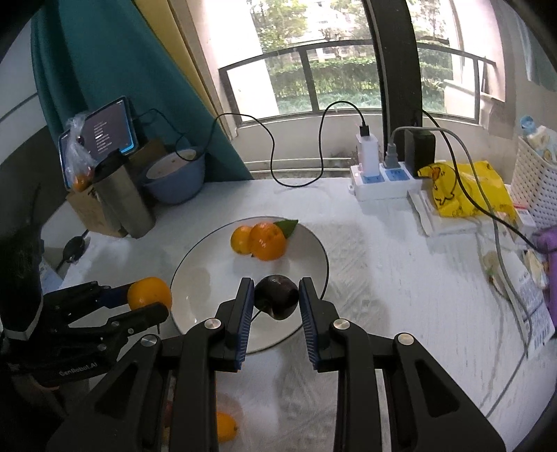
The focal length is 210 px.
A point further along the ray from the white power strip past the dark purple round fruit at (275, 291) lies on which side of the dark purple round fruit at (275, 291), left or right?
left
After a quarter turn clockwise of the image, which of the white power strip or the dark purple round fruit at (275, 291) lies closer to the right edge?
the white power strip
Trimming the picture from its right side, which would disappear sooner: the dark purple round fruit at (275, 291) or the white power strip?
the white power strip
